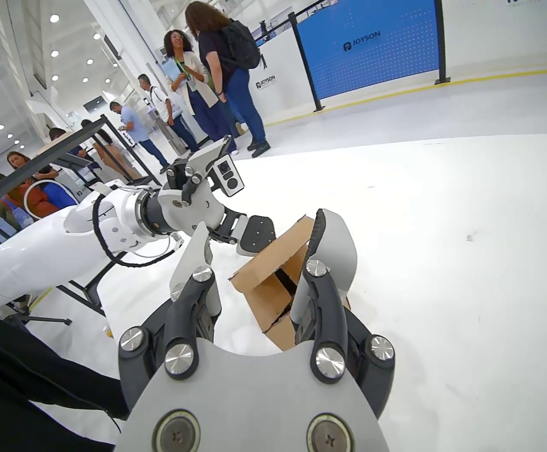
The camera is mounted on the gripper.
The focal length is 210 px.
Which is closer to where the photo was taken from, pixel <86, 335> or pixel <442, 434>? Pixel <442, 434>.
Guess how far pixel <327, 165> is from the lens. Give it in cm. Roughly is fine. 46cm.
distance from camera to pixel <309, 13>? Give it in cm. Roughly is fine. 224cm.
